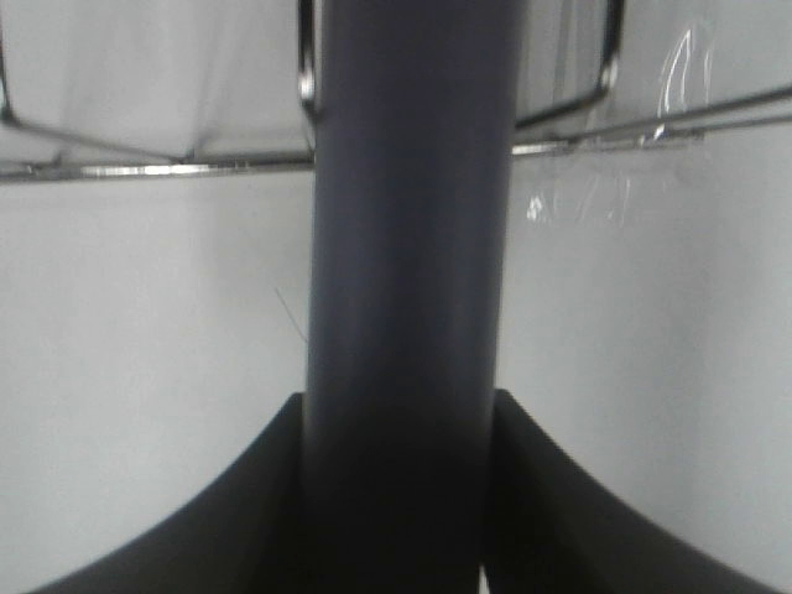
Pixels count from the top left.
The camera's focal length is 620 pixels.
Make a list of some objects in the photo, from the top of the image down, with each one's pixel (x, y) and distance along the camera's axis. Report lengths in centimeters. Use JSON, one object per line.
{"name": "clear plastic wrap", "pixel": [667, 58], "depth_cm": 18.9}
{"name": "metal wire rack", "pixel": [672, 130], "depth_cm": 19.4}

